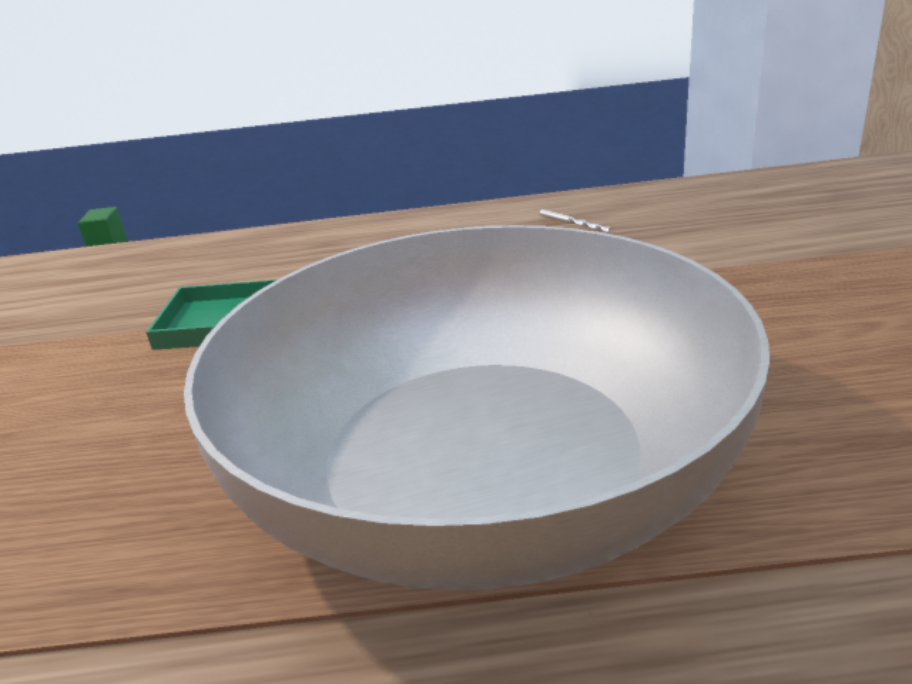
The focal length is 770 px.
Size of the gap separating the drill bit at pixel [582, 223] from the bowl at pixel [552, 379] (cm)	15 cm
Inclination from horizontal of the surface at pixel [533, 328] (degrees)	38°
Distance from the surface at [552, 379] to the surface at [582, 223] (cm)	21 cm
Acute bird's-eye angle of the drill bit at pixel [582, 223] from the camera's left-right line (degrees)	47°
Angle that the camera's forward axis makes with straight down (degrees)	60°
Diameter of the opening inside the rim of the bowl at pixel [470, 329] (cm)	19 cm
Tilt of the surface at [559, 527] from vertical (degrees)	1°
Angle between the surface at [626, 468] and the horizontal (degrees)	0°
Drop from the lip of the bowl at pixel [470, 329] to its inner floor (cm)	5 cm
